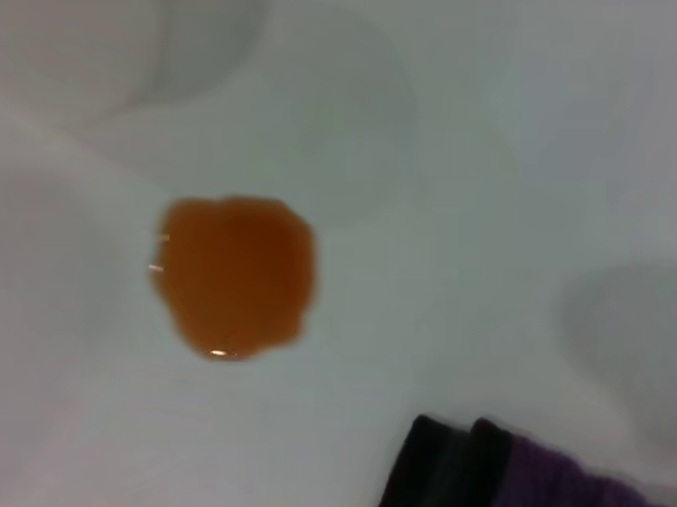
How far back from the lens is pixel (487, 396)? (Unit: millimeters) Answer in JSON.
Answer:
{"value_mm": 234}
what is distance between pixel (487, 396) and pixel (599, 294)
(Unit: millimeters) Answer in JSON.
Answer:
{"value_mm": 45}
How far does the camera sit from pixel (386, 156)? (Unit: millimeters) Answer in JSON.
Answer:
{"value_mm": 253}
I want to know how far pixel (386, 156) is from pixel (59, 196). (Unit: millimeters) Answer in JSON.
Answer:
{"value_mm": 100}
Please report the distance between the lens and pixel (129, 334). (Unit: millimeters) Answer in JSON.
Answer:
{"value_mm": 243}
